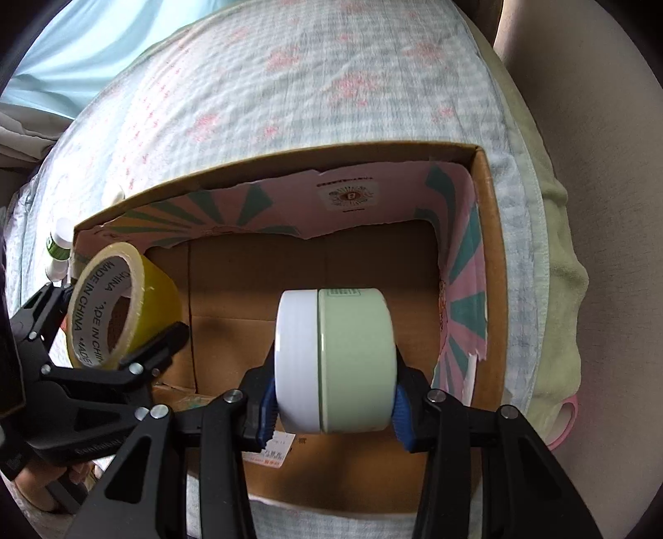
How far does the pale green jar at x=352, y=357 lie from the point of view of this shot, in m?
0.087 m
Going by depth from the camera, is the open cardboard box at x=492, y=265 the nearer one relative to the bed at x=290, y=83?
yes
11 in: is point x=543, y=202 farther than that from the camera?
no
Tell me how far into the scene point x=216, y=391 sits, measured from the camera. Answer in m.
0.199 m
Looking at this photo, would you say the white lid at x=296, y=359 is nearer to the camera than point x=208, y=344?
yes
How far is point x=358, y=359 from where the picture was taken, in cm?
8.6 cm
